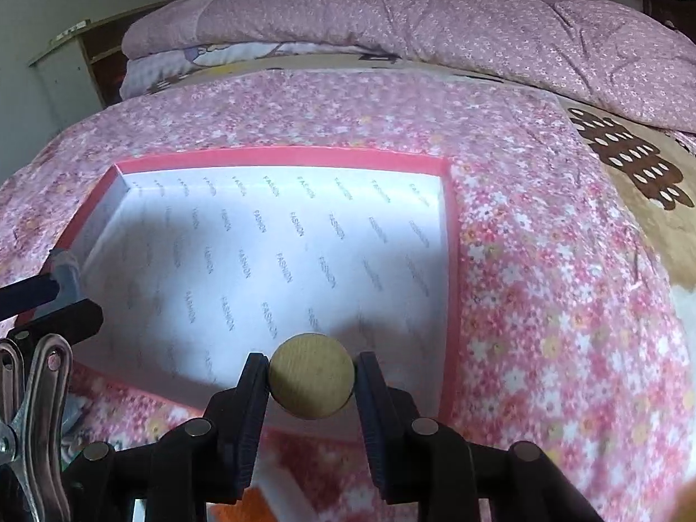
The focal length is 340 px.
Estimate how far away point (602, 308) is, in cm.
14.7
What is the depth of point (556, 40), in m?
0.390
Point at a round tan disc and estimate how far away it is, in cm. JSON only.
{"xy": [311, 369], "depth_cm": 11.0}
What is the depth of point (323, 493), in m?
0.138
